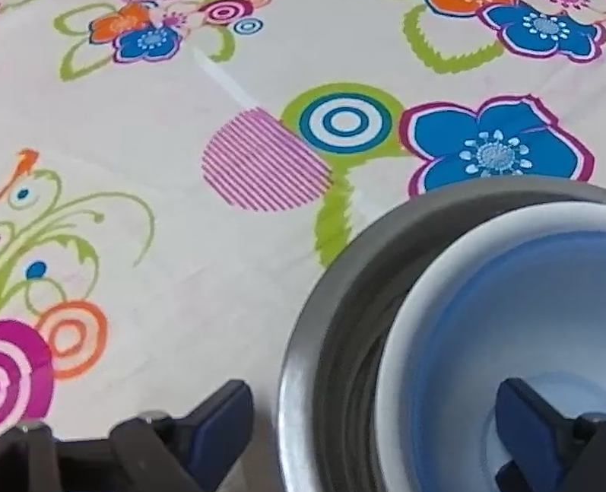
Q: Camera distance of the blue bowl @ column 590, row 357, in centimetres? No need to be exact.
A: 15
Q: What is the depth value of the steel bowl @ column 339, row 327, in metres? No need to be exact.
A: 0.13
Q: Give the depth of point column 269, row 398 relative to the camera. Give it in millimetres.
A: 170
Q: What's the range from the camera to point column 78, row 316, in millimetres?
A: 188
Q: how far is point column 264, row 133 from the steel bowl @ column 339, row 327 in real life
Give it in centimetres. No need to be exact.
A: 13
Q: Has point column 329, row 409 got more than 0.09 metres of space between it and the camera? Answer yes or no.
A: Yes.
